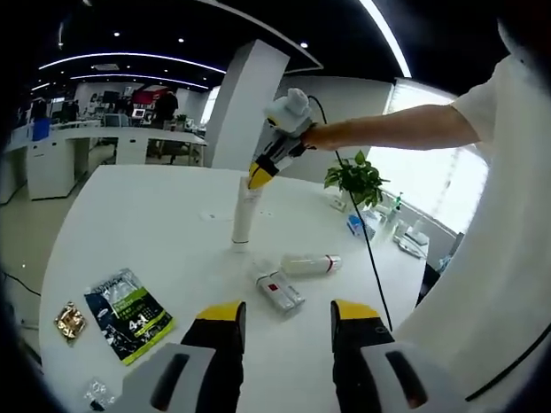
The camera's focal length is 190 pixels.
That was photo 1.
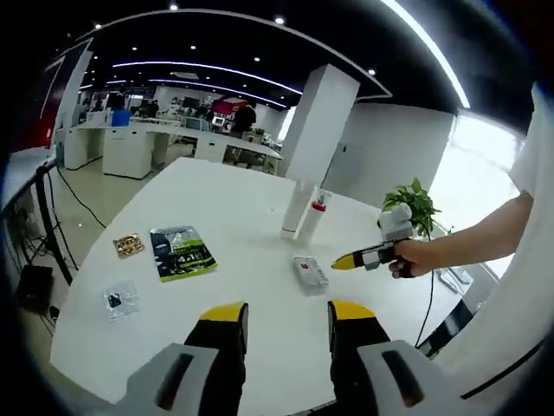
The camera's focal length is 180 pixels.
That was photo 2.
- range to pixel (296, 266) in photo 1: 41 cm
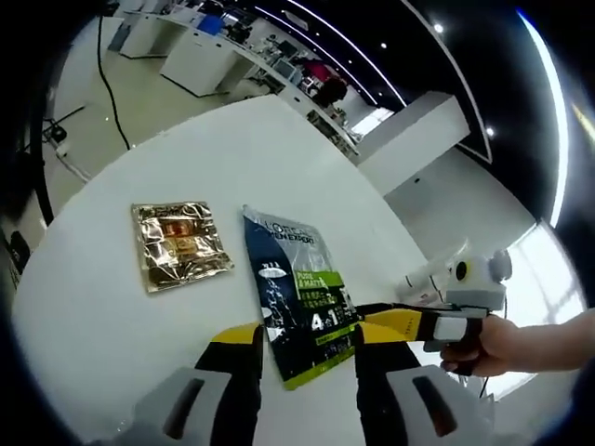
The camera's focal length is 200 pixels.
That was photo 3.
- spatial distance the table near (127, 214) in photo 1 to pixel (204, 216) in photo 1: 24 cm
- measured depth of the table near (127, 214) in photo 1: 40 cm
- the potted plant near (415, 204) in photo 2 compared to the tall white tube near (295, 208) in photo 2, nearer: the tall white tube
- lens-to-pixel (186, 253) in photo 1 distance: 37 cm
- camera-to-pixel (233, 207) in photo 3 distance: 17 cm
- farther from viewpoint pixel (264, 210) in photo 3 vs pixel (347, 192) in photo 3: pixel (347, 192) in photo 3
